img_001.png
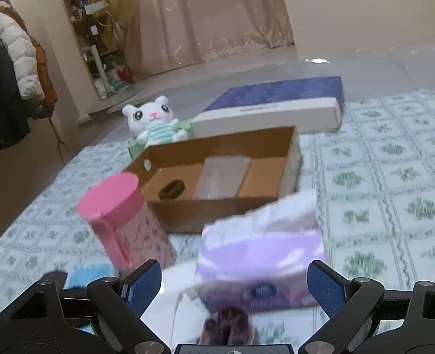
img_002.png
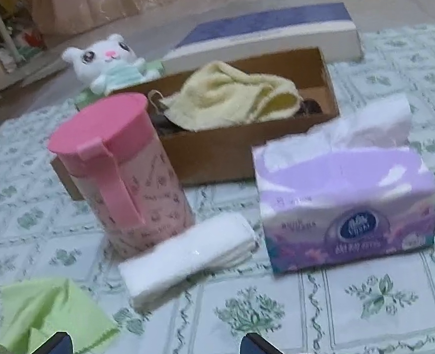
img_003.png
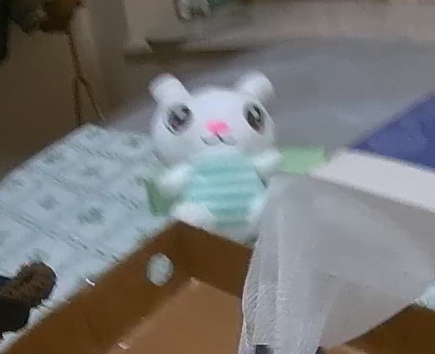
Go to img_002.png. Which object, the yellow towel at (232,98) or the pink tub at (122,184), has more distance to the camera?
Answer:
Of the pair the yellow towel at (232,98) and the pink tub at (122,184), the one farther out is the yellow towel.
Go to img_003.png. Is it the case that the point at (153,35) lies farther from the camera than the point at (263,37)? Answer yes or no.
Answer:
Yes.
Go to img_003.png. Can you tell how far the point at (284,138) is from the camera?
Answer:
The distance from the camera to the point at (284,138) comes out to 64.6 centimeters.
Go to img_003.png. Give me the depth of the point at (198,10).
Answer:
From where the picture was taken, the point at (198,10) is about 173.7 centimeters away.
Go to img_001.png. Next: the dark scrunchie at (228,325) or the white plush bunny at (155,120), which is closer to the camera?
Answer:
Looking at the dark scrunchie at (228,325) and the white plush bunny at (155,120), the camera sits closer to the dark scrunchie.
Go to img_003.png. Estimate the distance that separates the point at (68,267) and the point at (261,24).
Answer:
The real-world distance between the point at (68,267) and the point at (261,24) is approximately 129.7 centimeters.
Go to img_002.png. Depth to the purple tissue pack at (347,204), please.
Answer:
From the lens, the purple tissue pack at (347,204) is about 24.0 centimeters away.
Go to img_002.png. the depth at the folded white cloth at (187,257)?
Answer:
Seen from the camera, the folded white cloth at (187,257) lies at a depth of 29.4 centimeters.
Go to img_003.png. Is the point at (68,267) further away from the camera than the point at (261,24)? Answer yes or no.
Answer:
No.
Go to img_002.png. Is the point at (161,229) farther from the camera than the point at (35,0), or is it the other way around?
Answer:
Of the point at (161,229) and the point at (35,0), the one sitting further away is the point at (35,0).
